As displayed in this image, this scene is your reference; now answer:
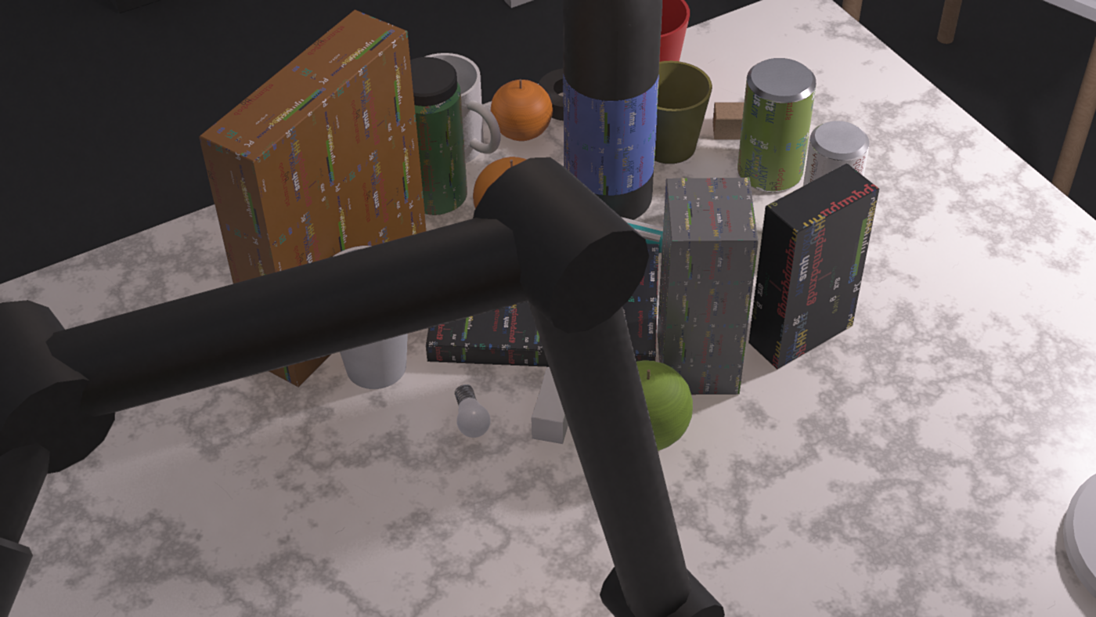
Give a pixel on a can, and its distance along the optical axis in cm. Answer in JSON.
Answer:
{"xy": [776, 124], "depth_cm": 147.0}

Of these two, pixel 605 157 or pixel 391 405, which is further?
pixel 605 157

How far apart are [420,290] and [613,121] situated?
2.416 ft

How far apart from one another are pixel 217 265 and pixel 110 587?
14.21 inches

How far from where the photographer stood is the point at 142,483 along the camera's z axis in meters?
1.303

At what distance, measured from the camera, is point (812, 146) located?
1.389 m

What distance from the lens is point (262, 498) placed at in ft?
4.234

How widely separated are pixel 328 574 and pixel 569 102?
485 millimetres

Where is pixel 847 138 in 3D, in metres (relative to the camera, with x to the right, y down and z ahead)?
(0.269, -0.153, 1.390)

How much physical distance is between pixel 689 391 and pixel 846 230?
18.9cm

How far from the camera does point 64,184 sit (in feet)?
8.211

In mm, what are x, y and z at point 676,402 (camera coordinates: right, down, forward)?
(106, 78, 1277)

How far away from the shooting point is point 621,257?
0.705 metres

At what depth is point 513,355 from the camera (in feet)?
4.520

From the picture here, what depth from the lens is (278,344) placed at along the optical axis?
0.711 metres

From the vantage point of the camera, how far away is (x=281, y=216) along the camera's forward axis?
48.81 inches

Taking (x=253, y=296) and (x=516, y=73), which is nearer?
(x=253, y=296)

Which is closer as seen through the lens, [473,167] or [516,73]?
[473,167]
